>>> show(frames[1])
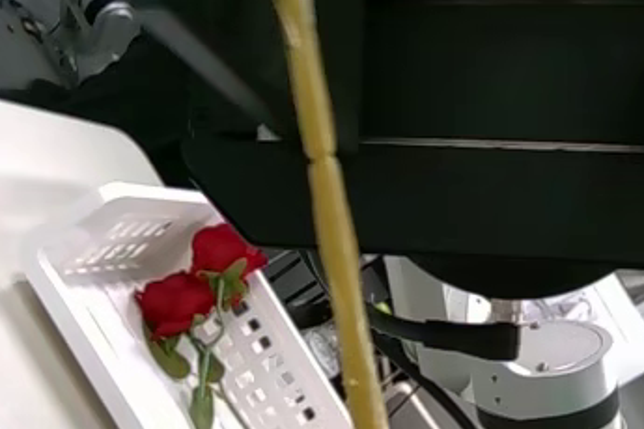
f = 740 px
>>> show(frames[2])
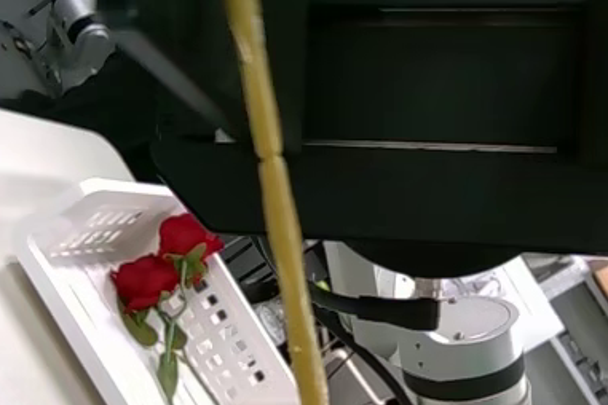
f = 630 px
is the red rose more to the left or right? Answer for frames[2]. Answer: left
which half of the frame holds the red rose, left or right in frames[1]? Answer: left
